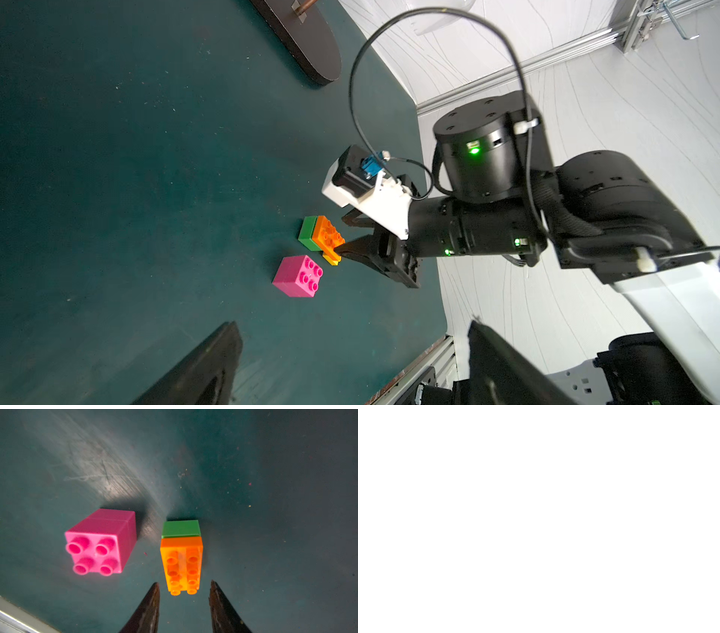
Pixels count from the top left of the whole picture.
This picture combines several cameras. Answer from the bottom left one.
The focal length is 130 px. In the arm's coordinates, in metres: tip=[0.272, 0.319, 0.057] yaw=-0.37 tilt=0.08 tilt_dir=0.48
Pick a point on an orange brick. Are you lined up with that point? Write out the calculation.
Orange brick: pixel (182, 564)
Where the gripper would land: (179, 576)
Error right in the image: about 0.002 m
Error up in the image: about 0.011 m
Image right, in the arm's axes = (cos(yaw), sin(yaw)) = (cos(-0.37), sin(-0.37)) = (0.932, -0.362)
Image up, in the arm's axes = (-sin(yaw), cos(yaw)) = (0.362, 0.932)
Move = error right * image right + error up * image up = 0.002 * (0.932, -0.362) + 0.011 * (0.362, 0.932) = (0.006, 0.010) m
Target = tip + move = (0.272, 0.319) + (0.006, 0.010) = (0.278, 0.329) m
Distance to move = sqrt(0.006^2 + 0.010^2) = 0.012 m
Lined up (within 0.02 m)? 0.012 < 0.02, so yes
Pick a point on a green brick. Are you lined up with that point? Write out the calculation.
Green brick: pixel (181, 529)
Where the gripper would land: (179, 576)
Error right in the image: about 0.002 m
Error up in the image: about 0.033 m
Image right, in the arm's axes = (cos(yaw), sin(yaw)) = (cos(-0.37), sin(-0.37)) = (0.932, -0.362)
Image up, in the arm's axes = (-sin(yaw), cos(yaw)) = (0.362, 0.932)
Move = error right * image right + error up * image up = 0.002 * (0.932, -0.362) + 0.033 * (0.362, 0.932) = (0.014, 0.030) m
Target = tip + move = (0.272, 0.319) + (0.014, 0.030) = (0.286, 0.349) m
Distance to move = sqrt(0.014^2 + 0.030^2) = 0.033 m
Lined up (within 0.02 m)? 0.033 >= 0.02, so no
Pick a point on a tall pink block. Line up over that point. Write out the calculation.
Tall pink block: pixel (100, 541)
Where the gripper would land: (179, 576)
Error right in the image: about -0.053 m
Error up in the image: about 0.039 m
Image right, in the arm's axes = (cos(yaw), sin(yaw)) = (cos(-0.37), sin(-0.37)) = (0.932, -0.362)
Image up, in the arm's axes = (-sin(yaw), cos(yaw)) = (0.362, 0.932)
Move = error right * image right + error up * image up = -0.053 * (0.932, -0.362) + 0.039 * (0.362, 0.932) = (-0.035, 0.056) m
Target = tip + move = (0.272, 0.319) + (-0.035, 0.056) = (0.237, 0.375) m
Distance to move = sqrt((-0.035)^2 + 0.056^2) = 0.066 m
Already lined up (within 0.02 m)? 0.066 >= 0.02, so no
